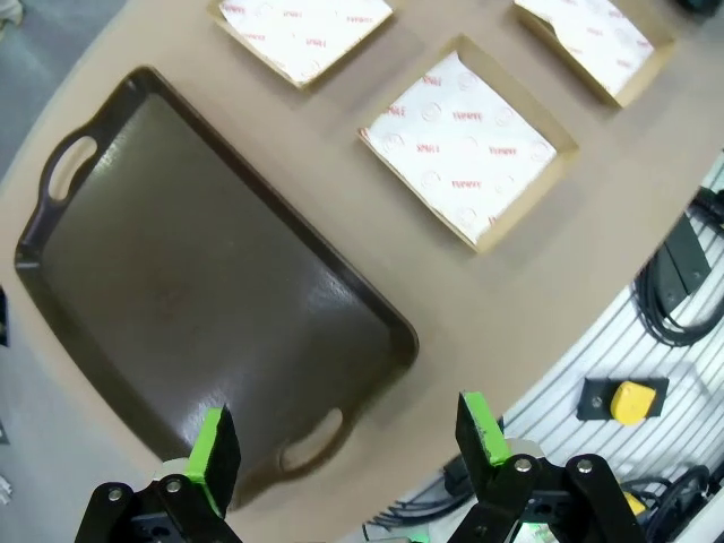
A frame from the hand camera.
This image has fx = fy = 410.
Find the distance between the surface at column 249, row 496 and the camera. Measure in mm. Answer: 359
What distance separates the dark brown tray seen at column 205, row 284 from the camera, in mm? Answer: 359
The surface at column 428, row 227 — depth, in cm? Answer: 34.2
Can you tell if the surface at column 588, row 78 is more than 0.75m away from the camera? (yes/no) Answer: no
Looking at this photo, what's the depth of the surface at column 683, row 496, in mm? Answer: 444
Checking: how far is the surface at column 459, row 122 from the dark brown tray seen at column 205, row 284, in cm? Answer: 27.0
